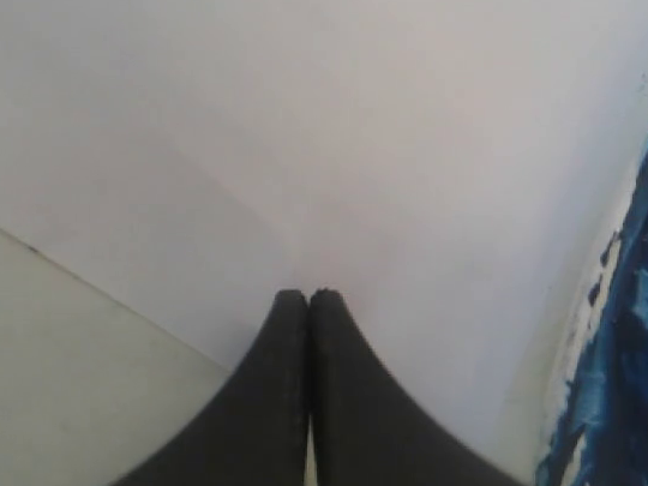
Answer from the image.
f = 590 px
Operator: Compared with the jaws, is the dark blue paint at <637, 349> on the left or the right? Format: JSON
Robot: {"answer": "right"}
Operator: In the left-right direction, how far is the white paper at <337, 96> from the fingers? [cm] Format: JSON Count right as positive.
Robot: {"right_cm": 0.8}
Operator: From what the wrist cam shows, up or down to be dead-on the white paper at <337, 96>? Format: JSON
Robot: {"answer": "up"}
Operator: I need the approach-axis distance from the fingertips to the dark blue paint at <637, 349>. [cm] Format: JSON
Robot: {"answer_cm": 3.5}
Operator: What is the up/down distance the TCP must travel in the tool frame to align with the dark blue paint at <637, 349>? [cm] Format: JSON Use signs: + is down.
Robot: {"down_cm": 2.9}
